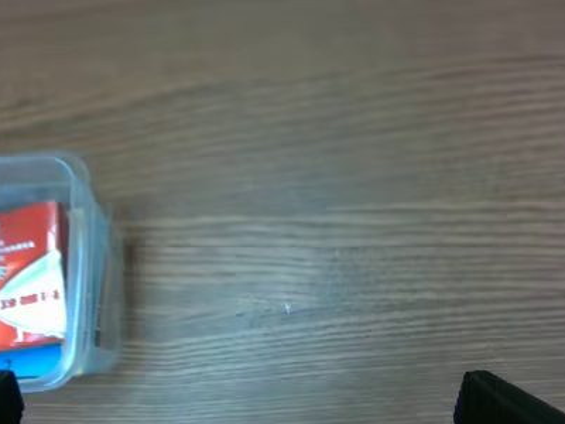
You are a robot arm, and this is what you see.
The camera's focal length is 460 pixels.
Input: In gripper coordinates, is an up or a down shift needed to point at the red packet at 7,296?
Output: Down.
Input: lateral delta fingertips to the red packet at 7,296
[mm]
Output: Left by 135 millimetres.
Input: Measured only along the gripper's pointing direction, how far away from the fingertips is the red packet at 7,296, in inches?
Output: 6.3 inches.
